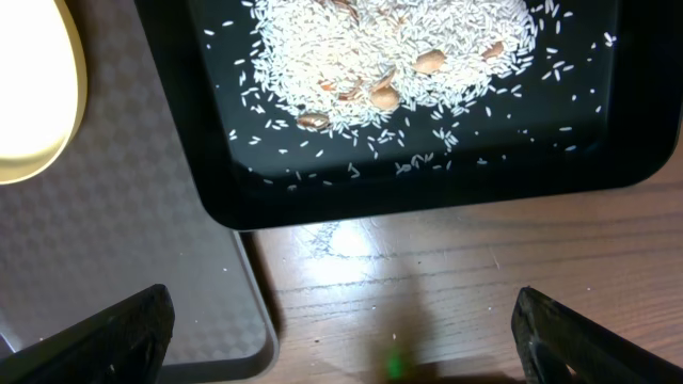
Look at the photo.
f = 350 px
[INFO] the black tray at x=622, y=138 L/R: Right
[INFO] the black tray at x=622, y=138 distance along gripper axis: 13.2 cm
